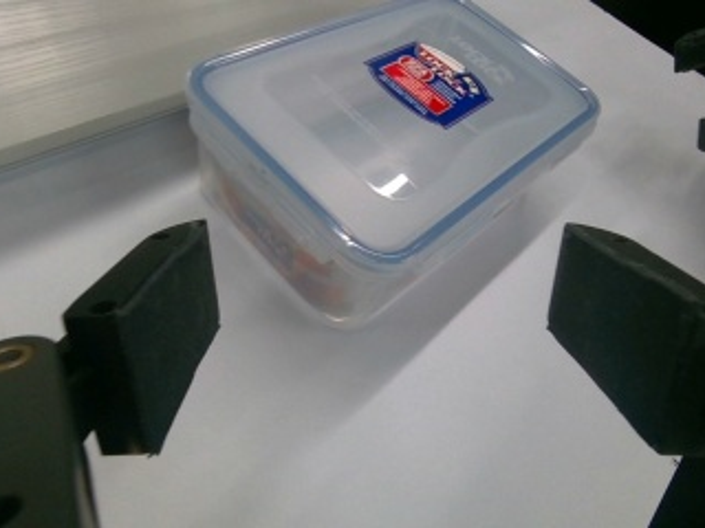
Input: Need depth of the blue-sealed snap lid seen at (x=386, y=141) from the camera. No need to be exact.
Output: about 20 centimeters
